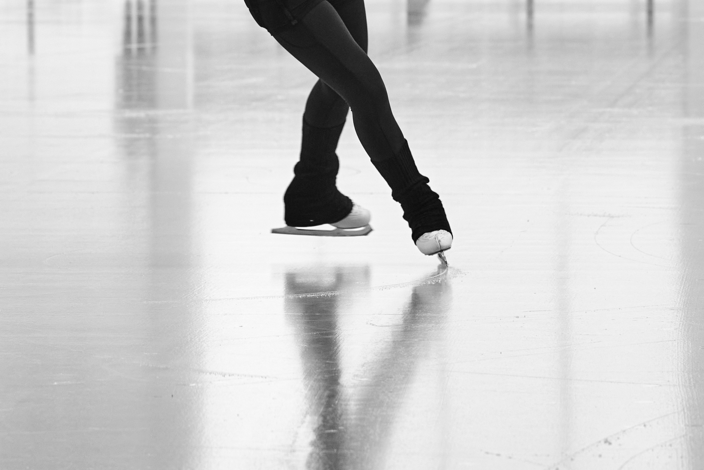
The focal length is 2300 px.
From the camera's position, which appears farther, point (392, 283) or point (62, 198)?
point (62, 198)

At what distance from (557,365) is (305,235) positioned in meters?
2.42

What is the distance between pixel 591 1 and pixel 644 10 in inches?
167

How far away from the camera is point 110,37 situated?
69.1 ft

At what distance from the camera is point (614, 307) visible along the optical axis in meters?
4.87

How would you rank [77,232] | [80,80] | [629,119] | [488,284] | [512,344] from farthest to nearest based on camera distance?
1. [80,80]
2. [629,119]
3. [77,232]
4. [488,284]
5. [512,344]

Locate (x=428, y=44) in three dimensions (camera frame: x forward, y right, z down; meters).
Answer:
(19.58, 0.65, -1.62)

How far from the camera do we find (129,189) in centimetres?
753

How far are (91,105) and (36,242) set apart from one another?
5940mm

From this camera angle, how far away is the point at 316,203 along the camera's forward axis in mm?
6510

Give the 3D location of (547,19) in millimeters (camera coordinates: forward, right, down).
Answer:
(25967, 2209, -2431)

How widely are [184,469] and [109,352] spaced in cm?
107

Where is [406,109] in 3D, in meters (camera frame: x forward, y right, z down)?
(11.41, 0.27, -0.62)

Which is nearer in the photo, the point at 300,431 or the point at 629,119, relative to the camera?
the point at 300,431

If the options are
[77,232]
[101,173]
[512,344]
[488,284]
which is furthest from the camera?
[101,173]

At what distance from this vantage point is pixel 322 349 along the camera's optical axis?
14.3 feet

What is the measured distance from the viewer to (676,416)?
3600mm

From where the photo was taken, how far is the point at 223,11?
97.0 feet

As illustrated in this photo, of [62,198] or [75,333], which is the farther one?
[62,198]

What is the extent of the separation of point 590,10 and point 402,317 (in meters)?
24.2

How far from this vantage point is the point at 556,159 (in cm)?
854

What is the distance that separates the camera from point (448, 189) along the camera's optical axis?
24.6 ft

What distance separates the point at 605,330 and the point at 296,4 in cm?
158
